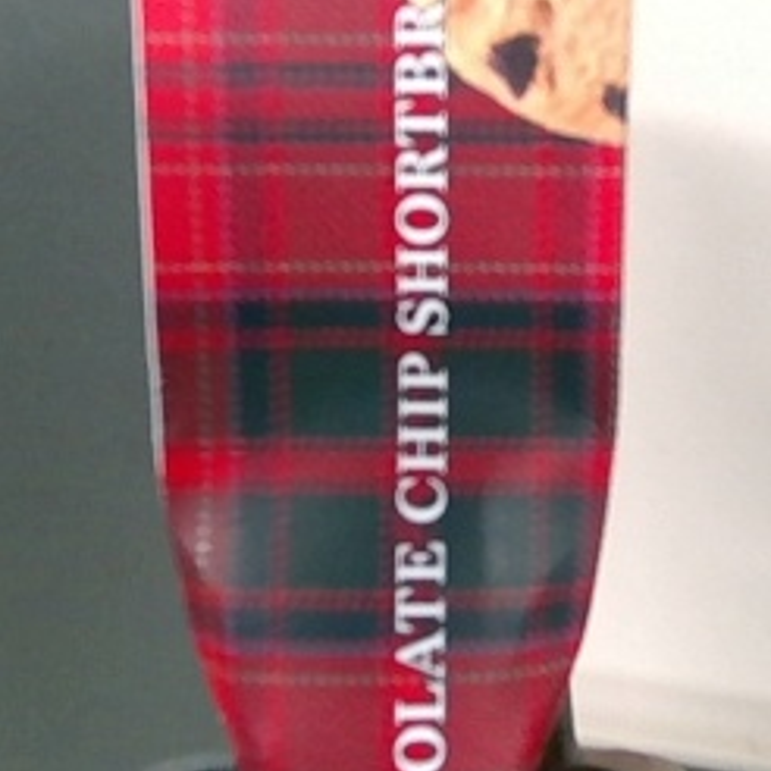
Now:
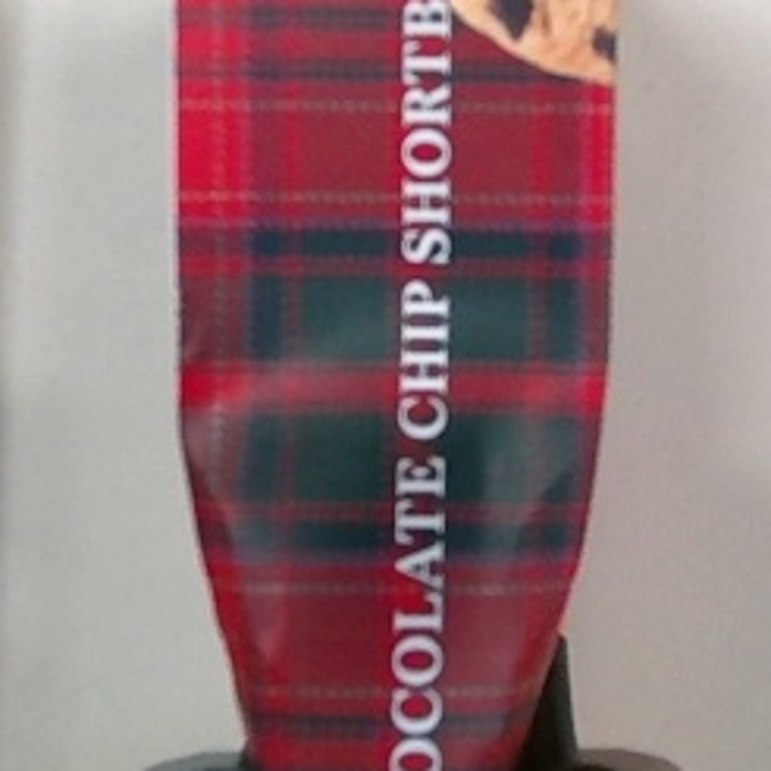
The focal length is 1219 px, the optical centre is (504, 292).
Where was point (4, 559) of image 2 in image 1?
hidden
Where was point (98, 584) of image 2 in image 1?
hidden
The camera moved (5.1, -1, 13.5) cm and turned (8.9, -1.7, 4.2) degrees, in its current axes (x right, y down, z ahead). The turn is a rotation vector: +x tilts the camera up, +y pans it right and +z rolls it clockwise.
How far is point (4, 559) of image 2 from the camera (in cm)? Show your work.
In image 1: hidden, so can't triangulate
Depth: about 20.6 cm
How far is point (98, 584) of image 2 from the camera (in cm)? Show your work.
In image 1: hidden, so can't triangulate
Depth: about 20.6 cm
